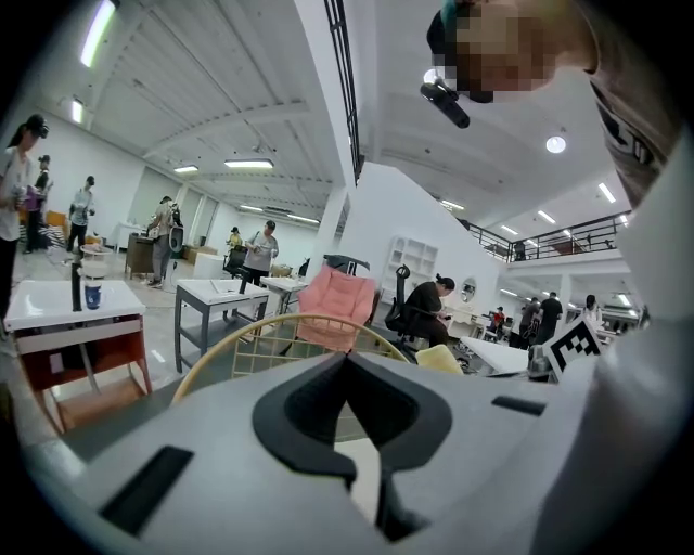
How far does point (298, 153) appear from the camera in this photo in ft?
8.020

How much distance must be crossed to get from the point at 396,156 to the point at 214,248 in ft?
26.193

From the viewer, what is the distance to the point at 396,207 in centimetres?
353.7

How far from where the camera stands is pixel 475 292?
3.223 metres

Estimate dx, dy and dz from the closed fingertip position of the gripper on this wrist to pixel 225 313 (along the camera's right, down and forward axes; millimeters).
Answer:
(-995, 278, 1039)

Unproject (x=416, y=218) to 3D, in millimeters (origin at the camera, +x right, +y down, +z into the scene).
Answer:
(1666, -1280, 3469)

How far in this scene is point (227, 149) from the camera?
94.00 inches

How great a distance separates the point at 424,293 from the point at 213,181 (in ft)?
20.056

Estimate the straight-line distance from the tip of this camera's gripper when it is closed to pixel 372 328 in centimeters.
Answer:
286.0

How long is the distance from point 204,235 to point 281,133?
5138 millimetres

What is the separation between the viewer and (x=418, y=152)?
5.198m

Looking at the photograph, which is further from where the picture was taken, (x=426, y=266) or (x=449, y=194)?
(x=449, y=194)

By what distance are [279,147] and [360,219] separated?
2.209m

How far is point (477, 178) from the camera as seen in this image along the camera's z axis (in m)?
5.031

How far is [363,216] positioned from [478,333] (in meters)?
3.892

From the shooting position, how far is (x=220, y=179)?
3644 mm

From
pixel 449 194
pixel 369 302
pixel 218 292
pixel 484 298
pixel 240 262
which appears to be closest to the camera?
pixel 218 292

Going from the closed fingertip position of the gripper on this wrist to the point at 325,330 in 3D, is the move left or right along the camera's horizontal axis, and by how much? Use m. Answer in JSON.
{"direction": "left", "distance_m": 0.156}

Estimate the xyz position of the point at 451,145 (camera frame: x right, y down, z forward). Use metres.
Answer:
(3.751, -4.501, 4.218)

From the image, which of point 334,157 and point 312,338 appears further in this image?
point 334,157

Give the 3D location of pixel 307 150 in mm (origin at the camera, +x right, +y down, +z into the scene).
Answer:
(-625, -2082, 2317)

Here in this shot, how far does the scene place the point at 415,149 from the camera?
5.072 m

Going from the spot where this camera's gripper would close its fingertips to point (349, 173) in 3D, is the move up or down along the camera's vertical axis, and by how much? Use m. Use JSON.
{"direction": "up", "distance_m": 1.936}

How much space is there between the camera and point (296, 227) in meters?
5.299

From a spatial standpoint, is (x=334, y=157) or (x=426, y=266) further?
(x=426, y=266)

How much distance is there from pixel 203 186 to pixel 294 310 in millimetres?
5763

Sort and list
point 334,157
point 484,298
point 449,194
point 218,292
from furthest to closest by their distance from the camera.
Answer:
point 449,194, point 484,298, point 334,157, point 218,292
